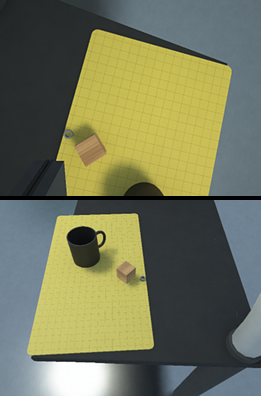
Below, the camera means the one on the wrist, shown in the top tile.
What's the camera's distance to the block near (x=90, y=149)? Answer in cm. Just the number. 35.7
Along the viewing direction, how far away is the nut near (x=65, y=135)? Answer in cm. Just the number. 38.7
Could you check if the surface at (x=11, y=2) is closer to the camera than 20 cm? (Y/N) N.
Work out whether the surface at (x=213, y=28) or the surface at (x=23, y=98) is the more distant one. surface at (x=213, y=28)
